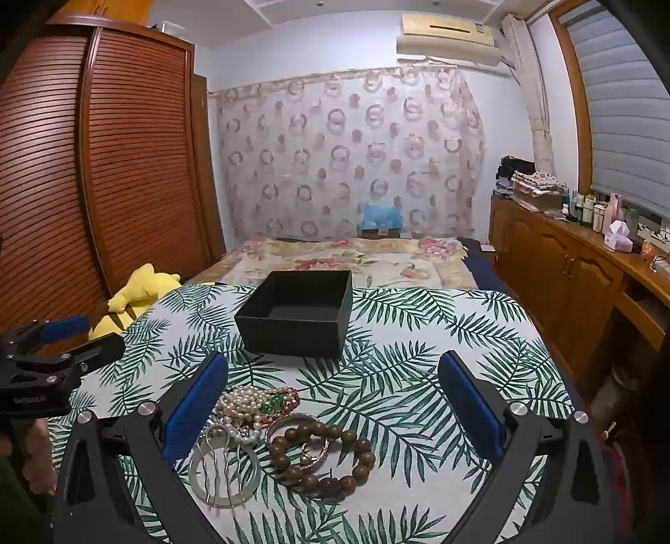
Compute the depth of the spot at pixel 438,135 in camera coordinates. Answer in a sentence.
In camera coordinates, the spot at pixel 438,135 has a depth of 172.1 cm.
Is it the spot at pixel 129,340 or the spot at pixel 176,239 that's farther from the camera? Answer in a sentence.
Measured from the camera, the farther of the spot at pixel 129,340 and the spot at pixel 176,239 is the spot at pixel 176,239.
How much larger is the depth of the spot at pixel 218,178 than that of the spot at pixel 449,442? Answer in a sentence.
The additional distance from the camera to the spot at pixel 218,178, beyond the spot at pixel 449,442, is 199.0 cm.
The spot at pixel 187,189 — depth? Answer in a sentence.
The distance between the lens and the spot at pixel 187,189 is 118.5 cm.
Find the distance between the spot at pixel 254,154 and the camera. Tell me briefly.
The spot at pixel 254,154 sits 202.7 cm from the camera.
